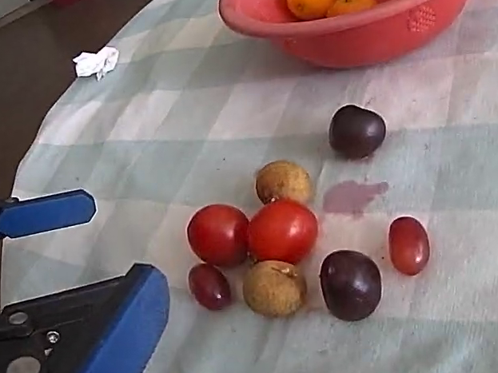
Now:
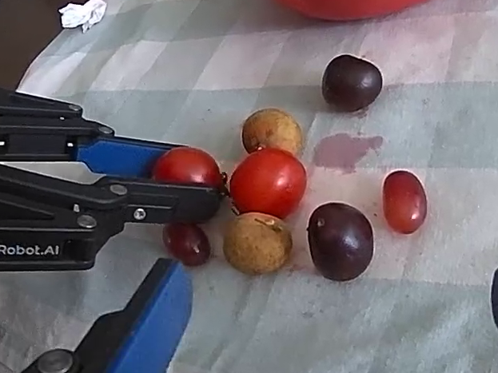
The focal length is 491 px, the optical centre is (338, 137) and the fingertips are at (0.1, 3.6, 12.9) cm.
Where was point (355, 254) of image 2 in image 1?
[364, 296]
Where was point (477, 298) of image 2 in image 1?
[478, 333]
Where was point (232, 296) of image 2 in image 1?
[252, 338]
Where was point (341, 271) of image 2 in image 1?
[352, 312]
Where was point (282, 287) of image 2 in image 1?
[298, 328]
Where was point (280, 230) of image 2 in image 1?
[295, 276]
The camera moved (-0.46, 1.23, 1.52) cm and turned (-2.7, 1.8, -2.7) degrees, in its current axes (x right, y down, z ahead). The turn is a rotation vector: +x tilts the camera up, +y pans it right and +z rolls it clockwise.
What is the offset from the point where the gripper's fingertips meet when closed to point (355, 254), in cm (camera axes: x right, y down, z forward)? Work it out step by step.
Same point in image 1: (364, 296)
Lens distortion: too large to triangulate
Depth by eye ≈ 17.7 cm
Right of the camera = (x − centre x) × depth ÷ focal length = (355 − 338) × 17.7 ÷ 491 = 0.6 cm
Down from the camera = (y − centre y) × depth ÷ focal length = (254 − 137) × 17.7 ÷ 491 = 4.2 cm
From the fingertips = (right, down, depth) − fingertips = (0.6, 4.2, 17.7) − (0.1, 3.6, 12.9) = (0.5, 0.6, 4.8) cm
Between the fingers? no
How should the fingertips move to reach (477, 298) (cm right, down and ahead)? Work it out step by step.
Same point in image 1: (478, 333)
Lens distortion: too large to triangulate
Depth by eye ≈ 16.6 cm
Right of the camera ≈ 5.0 cm
Down from the camera ≈ 5.8 cm
From the fingertips = (right, down, depth) − fingertips = (5.0, 5.8, 16.6) − (0.1, 3.6, 12.9) = (4.9, 2.2, 3.7) cm
Between the fingers? no
